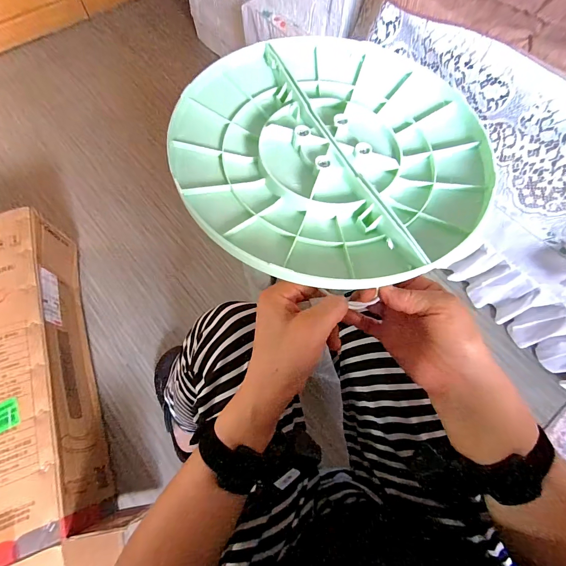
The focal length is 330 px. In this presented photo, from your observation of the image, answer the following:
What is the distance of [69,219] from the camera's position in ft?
3.239

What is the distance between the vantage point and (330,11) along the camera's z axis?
0.781 m

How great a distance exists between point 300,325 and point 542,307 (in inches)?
30.62

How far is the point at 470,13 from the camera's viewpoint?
1.698 feet

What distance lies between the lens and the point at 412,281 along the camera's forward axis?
293mm

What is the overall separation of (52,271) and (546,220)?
106.8 centimetres

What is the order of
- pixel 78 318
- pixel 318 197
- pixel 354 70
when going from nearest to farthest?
pixel 318 197 → pixel 354 70 → pixel 78 318

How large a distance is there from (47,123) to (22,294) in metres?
0.897

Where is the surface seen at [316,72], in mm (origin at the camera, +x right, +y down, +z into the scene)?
(29, -181, 280)

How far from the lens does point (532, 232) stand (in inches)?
25.74

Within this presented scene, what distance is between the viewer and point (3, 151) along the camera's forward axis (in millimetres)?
1125

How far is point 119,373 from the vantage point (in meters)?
0.804

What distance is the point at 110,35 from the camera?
4.720ft

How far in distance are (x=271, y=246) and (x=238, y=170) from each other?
74 mm

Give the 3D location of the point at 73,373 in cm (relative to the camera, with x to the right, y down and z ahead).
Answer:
(-46.0, 19.9, 71.2)

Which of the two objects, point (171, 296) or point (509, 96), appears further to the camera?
point (171, 296)

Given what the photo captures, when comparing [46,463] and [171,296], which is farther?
[171,296]

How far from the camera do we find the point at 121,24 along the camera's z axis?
4.775 ft

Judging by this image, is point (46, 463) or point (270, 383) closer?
point (270, 383)

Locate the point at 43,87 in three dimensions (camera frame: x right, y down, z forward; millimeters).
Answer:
(-965, -791, 1313)

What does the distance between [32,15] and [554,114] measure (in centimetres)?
185.4

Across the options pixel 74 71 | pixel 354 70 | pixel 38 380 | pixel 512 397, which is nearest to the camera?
pixel 512 397

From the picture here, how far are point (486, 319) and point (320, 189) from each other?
0.868 m
